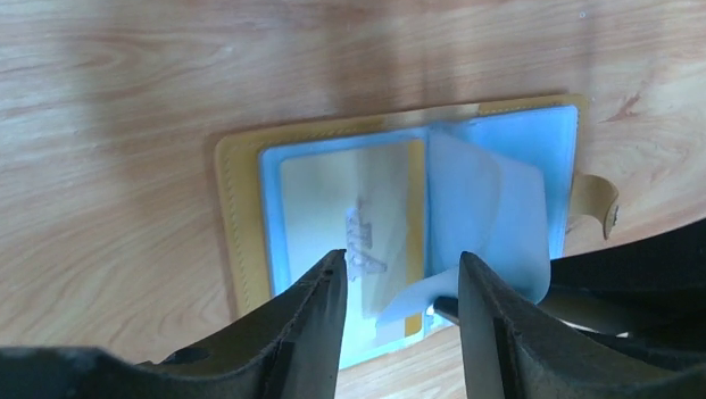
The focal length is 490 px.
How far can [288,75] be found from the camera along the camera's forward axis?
161 mm

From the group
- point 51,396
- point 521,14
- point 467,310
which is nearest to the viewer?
point 51,396

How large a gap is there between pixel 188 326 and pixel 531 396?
0.459 ft

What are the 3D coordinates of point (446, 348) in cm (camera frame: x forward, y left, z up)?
(23.3, -4.5, -7.2)

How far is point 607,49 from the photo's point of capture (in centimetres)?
21.4

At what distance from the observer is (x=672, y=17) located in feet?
0.74

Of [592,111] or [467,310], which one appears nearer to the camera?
[467,310]

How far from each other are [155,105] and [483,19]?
0.12 m

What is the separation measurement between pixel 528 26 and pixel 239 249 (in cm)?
14.1

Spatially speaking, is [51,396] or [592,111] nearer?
[51,396]

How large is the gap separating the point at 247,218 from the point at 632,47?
0.19 meters

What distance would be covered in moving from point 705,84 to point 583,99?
98 mm

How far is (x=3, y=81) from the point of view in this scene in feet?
0.44

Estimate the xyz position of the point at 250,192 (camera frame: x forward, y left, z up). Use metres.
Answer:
(0.169, 0.033, 0.002)

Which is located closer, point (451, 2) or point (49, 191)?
point (49, 191)

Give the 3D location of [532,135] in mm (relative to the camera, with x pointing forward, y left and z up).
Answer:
(203, -77, 27)

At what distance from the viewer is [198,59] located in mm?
149

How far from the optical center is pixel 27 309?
153 mm

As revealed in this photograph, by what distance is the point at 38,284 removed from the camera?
15.2 centimetres

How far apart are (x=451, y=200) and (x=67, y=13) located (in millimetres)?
126

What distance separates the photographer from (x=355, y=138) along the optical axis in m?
0.18

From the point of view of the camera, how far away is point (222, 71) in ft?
0.50

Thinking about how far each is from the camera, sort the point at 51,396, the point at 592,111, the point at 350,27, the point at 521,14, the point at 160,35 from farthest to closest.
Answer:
the point at 592,111 > the point at 521,14 > the point at 350,27 > the point at 160,35 > the point at 51,396
